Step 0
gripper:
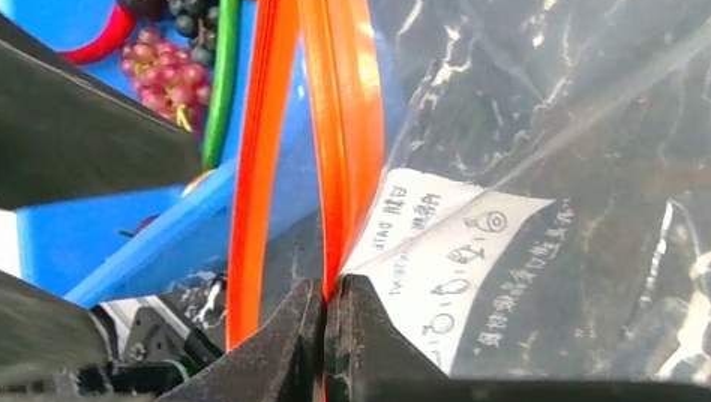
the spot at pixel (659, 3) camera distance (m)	0.310
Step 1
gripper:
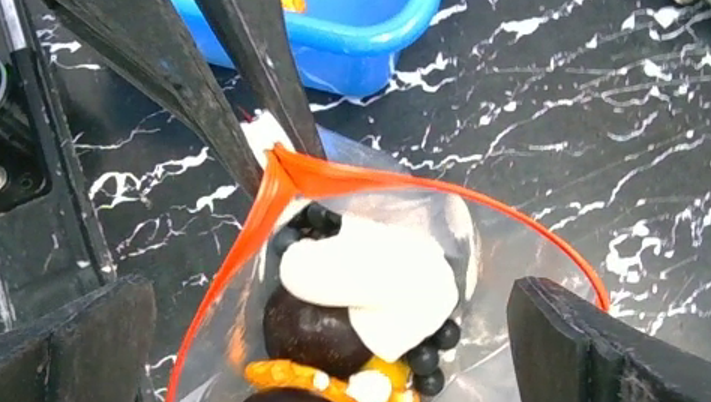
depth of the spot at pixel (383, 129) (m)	0.471
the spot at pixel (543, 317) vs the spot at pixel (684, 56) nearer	spot at pixel (543, 317)
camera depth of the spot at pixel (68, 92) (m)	0.496
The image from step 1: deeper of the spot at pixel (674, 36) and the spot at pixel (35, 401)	spot at pixel (674, 36)
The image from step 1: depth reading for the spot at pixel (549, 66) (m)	0.479
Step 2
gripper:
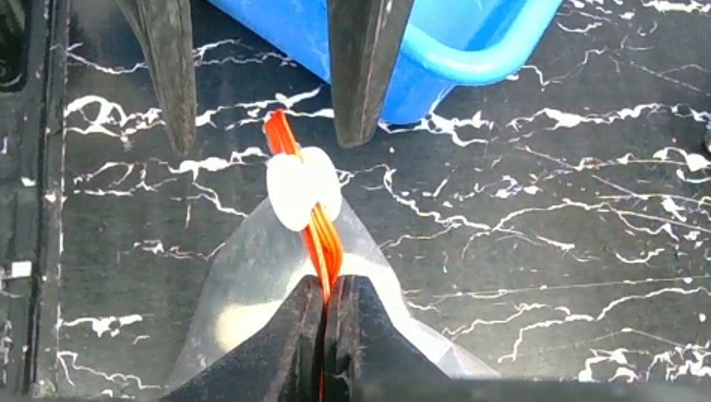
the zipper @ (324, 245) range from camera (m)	0.135
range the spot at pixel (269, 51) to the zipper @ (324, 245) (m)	0.338
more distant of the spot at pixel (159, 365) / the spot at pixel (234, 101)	spot at pixel (234, 101)
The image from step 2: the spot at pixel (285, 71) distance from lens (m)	0.447
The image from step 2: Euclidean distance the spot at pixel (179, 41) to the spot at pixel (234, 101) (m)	0.307
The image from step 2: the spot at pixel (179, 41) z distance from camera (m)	0.129
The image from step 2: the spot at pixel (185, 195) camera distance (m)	0.401
